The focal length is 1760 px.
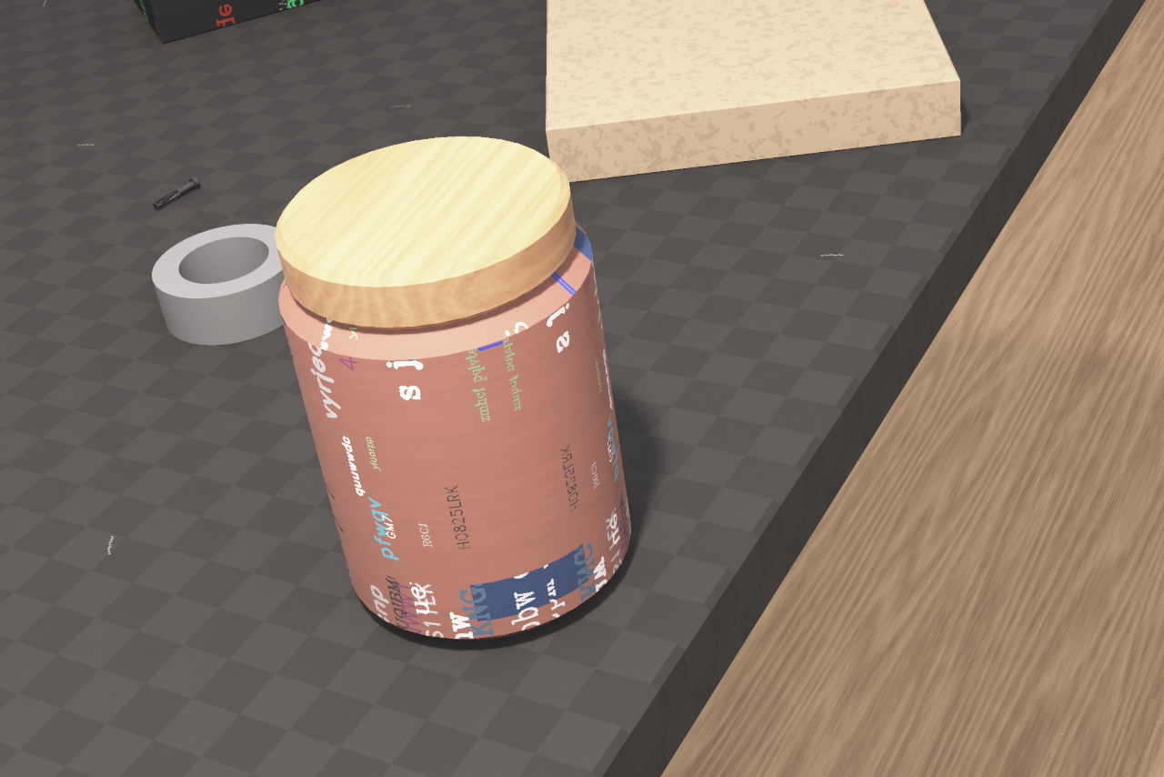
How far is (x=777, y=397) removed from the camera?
21.22 inches

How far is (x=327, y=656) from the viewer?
1.533ft

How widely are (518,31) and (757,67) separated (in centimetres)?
16.0

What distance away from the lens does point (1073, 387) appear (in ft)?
6.94

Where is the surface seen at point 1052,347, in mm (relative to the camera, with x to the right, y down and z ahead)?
(585, -51, 2190)

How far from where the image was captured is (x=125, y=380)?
0.59 meters

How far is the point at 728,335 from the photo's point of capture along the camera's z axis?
0.57 meters

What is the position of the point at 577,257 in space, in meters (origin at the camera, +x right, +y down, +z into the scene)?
(-0.001, -0.032, 0.432)

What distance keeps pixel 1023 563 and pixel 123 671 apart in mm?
1519

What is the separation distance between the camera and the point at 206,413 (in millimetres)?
572

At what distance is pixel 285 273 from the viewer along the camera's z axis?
42.5cm

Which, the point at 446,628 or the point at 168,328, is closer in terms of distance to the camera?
the point at 446,628

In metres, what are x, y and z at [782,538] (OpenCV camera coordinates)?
(0.057, 0.043, 0.505)

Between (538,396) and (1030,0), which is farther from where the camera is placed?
(1030,0)

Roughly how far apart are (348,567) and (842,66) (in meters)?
0.31

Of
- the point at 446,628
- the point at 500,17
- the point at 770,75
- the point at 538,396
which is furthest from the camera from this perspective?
the point at 500,17

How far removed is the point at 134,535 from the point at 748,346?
199 millimetres

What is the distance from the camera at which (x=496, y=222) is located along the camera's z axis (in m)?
0.42

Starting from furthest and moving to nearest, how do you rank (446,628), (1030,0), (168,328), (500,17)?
(500,17) → (1030,0) → (168,328) → (446,628)

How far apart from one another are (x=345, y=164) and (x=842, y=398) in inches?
6.83

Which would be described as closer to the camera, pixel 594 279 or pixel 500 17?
pixel 594 279

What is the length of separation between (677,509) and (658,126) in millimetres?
207

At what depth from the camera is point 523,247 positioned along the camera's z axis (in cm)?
40.8
